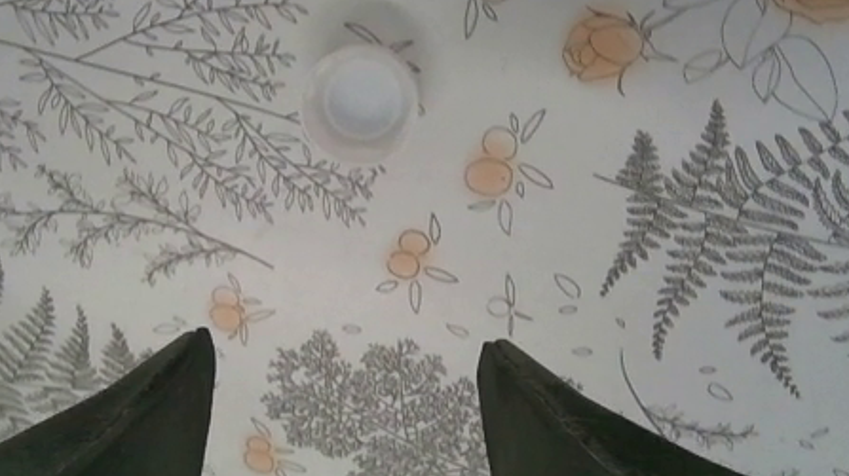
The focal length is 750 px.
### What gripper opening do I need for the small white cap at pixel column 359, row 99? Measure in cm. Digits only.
3.1

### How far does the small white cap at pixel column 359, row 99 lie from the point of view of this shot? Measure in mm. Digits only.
203

